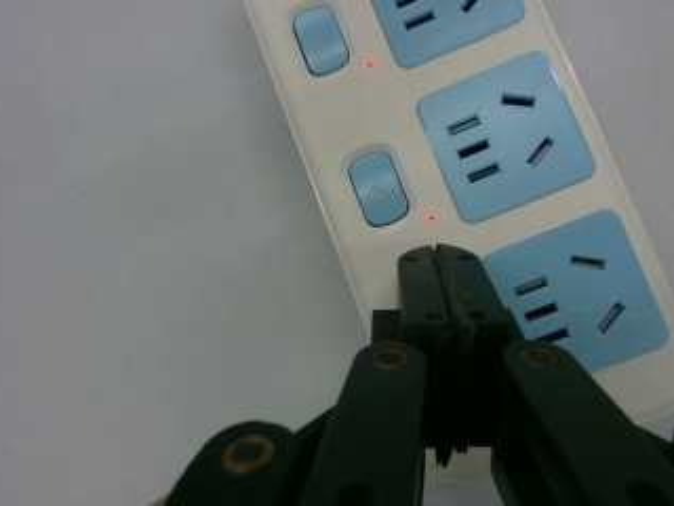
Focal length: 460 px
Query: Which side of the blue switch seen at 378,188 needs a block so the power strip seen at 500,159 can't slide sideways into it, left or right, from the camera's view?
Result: right
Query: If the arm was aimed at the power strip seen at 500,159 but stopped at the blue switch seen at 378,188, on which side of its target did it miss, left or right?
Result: left
